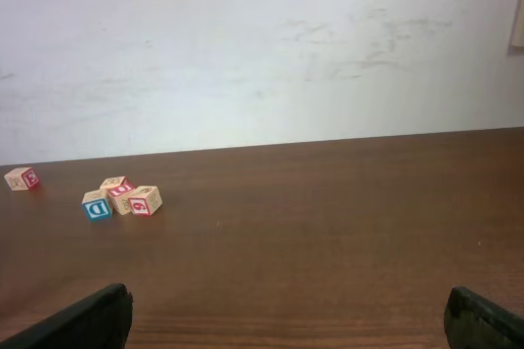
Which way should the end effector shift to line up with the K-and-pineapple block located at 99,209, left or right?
Left.
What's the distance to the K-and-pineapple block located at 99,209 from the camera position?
Approximately 45.6 cm.
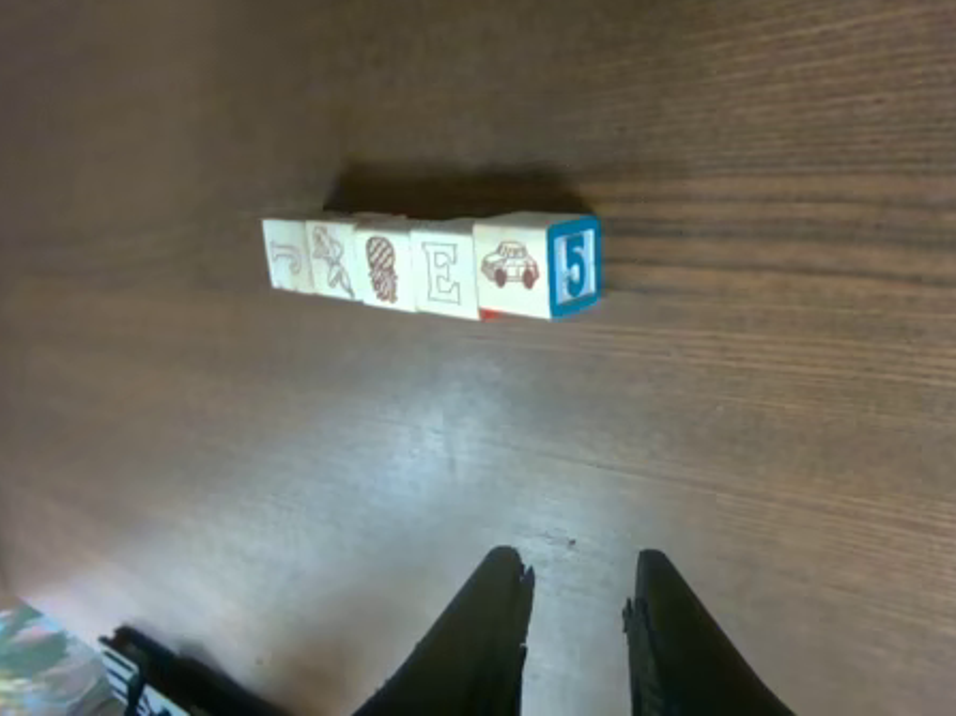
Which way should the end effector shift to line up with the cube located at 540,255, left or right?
Left.
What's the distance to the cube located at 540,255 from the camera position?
Approximately 21.5 cm.
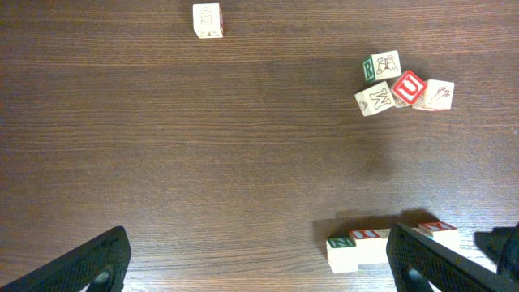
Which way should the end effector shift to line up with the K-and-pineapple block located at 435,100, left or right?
Right.
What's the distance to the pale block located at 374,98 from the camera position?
Approximately 30.3 cm.
